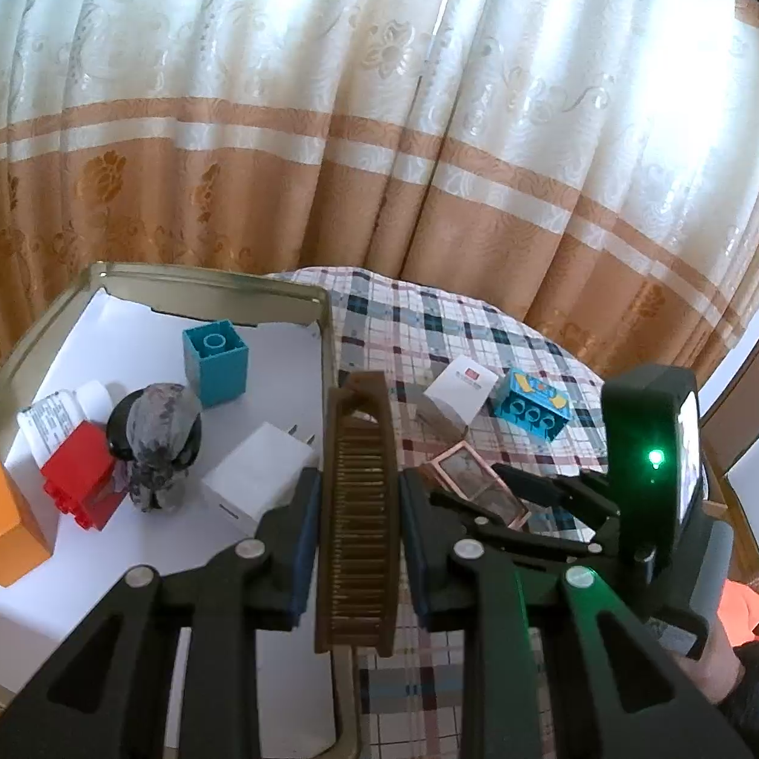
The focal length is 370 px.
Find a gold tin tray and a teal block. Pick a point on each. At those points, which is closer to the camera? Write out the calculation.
Gold tin tray: pixel (225, 282), depth ≈ 26.2 cm
Teal block: pixel (216, 364), depth ≈ 19.7 cm
Comparison: 19.7 < 26.2
Closer: teal block
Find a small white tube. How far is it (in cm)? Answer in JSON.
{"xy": [58, 415], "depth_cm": 14.2}
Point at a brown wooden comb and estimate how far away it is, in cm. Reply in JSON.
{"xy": [361, 518], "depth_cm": 10.3}
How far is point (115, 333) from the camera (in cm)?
23.1
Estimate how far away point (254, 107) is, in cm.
36.9
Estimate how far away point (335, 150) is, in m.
0.382
